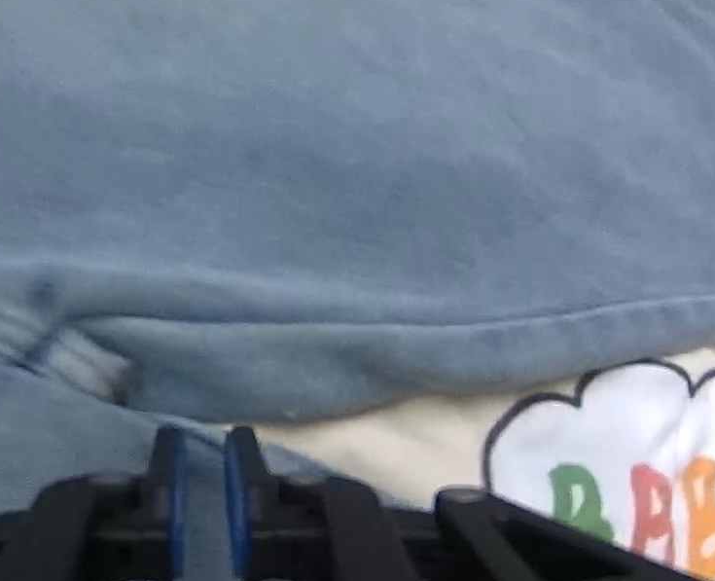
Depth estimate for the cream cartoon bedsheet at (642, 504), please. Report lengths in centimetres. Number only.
22.4
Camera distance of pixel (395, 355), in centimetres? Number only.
20.8
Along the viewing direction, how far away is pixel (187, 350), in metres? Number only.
0.176
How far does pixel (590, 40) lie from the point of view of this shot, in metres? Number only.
0.309
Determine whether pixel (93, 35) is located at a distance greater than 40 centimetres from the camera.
no
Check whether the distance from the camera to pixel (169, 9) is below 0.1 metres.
no
